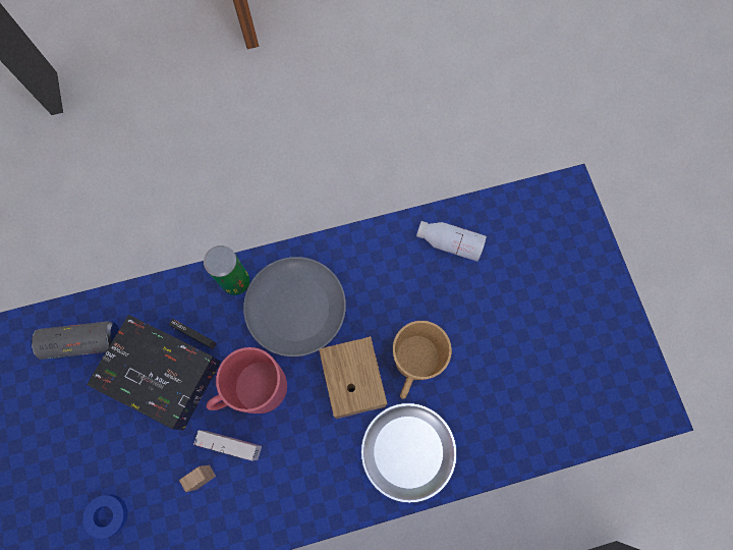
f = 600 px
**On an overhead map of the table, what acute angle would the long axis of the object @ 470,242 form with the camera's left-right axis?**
about 19°

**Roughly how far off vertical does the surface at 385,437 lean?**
about 90°

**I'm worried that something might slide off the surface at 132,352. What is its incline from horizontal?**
about 0°

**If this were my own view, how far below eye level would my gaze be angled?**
about 74°

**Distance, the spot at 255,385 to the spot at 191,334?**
about 14.0 cm

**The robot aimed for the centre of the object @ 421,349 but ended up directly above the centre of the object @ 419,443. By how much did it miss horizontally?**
about 16.2 cm

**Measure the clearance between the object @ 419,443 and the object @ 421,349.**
about 1.8 cm

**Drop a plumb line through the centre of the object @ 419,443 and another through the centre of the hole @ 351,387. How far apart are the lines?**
about 13.9 cm

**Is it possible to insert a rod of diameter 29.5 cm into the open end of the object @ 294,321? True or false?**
false

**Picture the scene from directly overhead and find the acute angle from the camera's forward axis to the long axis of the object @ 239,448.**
about 77°

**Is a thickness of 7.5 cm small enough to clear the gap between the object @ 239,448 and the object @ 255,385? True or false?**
false

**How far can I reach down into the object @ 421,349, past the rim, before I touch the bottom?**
about 8.4 cm

